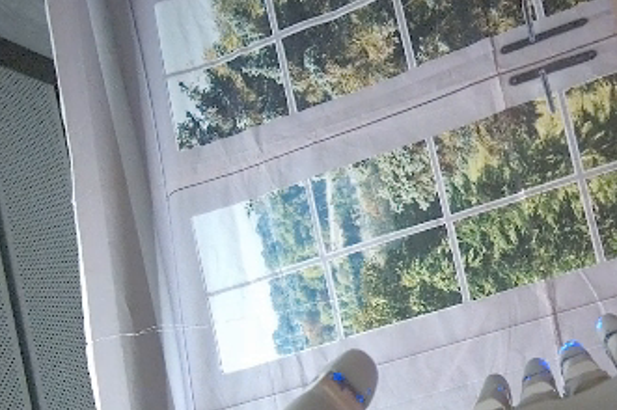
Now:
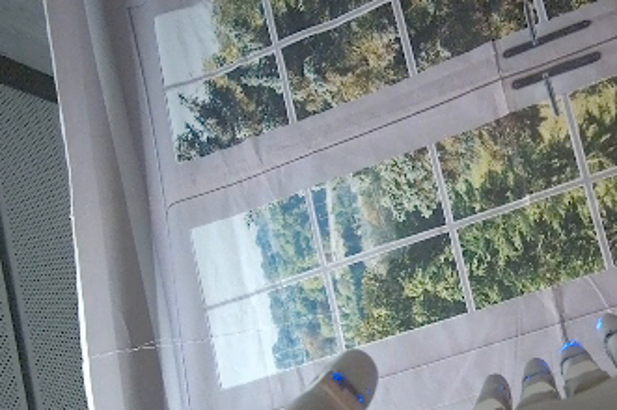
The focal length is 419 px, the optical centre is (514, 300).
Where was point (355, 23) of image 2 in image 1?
[354, 15]
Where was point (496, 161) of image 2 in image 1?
[493, 155]
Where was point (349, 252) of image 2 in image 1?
[348, 242]
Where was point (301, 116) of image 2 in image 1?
[301, 107]
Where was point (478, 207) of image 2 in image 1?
[474, 201]
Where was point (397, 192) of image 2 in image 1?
[396, 185]
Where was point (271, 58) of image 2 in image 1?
[271, 48]
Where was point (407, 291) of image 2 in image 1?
[404, 281]
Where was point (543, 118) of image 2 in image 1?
[539, 114]
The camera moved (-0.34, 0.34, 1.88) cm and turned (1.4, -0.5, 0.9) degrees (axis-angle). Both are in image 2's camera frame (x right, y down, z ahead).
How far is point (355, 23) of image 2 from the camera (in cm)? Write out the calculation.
In image 1: (354, 15)
Lens distortion: small, but non-square pixels can throw off triangulation
Depth ~ 62.1 cm
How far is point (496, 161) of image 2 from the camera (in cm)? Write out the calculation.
In image 1: (493, 155)
Lens distortion: small, but non-square pixels can throw off triangulation
Depth ~ 58.3 cm
